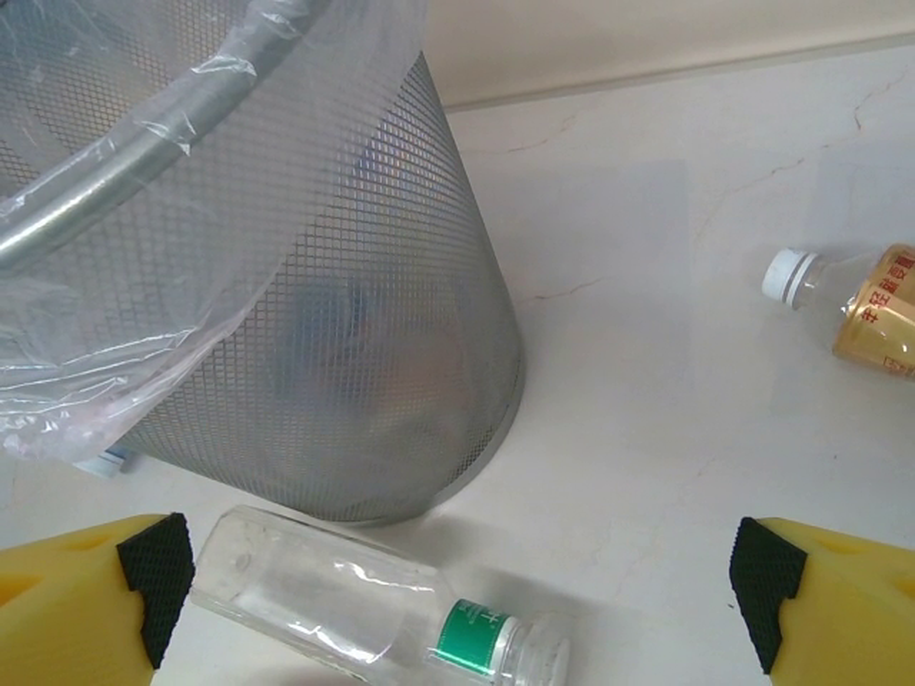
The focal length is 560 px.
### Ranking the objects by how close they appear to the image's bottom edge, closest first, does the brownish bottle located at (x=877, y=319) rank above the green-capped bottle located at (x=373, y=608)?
No

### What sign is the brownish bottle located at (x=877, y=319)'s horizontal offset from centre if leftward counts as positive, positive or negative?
Negative

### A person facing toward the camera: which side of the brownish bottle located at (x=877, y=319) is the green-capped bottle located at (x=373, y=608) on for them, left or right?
Right

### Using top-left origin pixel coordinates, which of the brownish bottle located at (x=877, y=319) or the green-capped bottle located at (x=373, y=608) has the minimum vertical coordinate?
The brownish bottle

